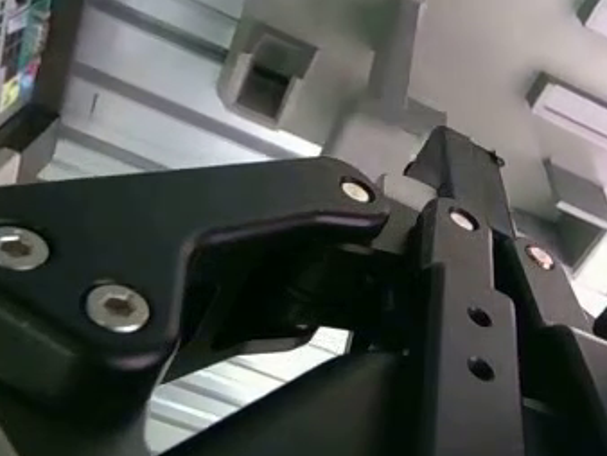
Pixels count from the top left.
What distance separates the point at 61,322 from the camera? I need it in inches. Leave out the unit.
2.9

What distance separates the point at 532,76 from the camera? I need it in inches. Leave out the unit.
13.1

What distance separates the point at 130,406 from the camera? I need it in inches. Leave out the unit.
3.0

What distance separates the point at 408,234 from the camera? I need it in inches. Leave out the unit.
4.8

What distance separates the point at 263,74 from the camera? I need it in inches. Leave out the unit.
13.2

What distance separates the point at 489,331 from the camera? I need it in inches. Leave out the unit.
3.7

